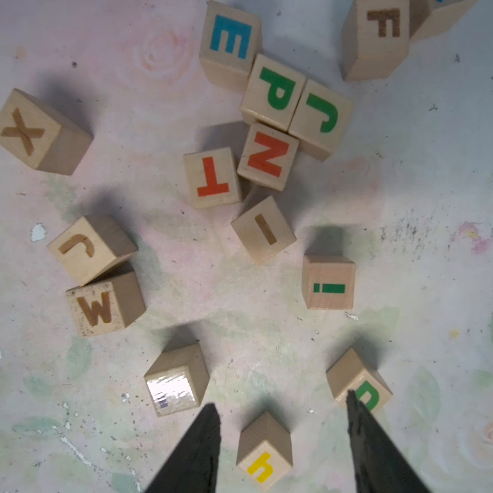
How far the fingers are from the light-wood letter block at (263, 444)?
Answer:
approximately 0.120 m
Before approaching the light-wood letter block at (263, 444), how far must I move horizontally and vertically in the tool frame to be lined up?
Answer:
left 0.010 m / down 0.107 m
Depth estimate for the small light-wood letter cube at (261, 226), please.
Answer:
approximately 0.169 m
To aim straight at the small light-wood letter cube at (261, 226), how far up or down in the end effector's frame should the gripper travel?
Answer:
up 0.026 m
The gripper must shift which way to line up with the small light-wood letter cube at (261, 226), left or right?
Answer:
left
